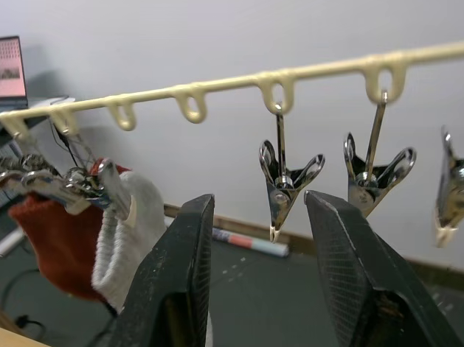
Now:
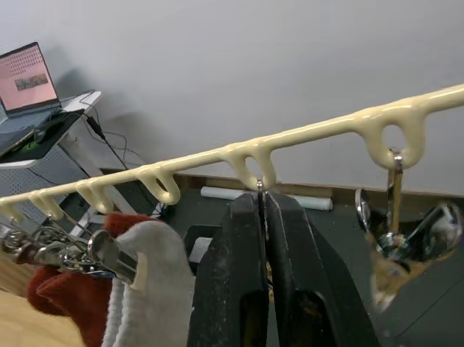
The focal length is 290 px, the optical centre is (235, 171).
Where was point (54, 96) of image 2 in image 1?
[23, 93]
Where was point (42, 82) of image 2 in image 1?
[12, 77]
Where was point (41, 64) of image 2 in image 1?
[17, 59]
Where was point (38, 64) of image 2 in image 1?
[14, 58]
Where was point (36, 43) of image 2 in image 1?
[17, 37]
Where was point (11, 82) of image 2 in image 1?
out of view
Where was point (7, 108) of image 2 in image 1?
out of view
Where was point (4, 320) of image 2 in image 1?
out of view
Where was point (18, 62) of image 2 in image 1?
out of view
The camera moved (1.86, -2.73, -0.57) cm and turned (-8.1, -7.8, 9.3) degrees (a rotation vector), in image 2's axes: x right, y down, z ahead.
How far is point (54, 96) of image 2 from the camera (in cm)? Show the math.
Match in image 1: (23, 93)
Lens distortion: too large to triangulate
Depth by eye ~ 106.9 cm
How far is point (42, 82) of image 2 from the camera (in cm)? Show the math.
Match in image 1: (12, 77)
Lens distortion: too large to triangulate
Depth by eye ~ 106.8 cm
